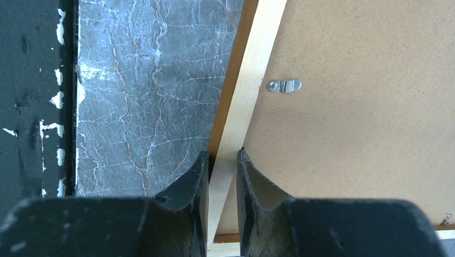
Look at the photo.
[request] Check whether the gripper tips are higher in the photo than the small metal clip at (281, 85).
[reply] no
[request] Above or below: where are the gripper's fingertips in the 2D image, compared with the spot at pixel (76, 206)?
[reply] above
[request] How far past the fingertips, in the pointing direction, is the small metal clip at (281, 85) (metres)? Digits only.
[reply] 0.030
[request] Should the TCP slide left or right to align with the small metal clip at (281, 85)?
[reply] right
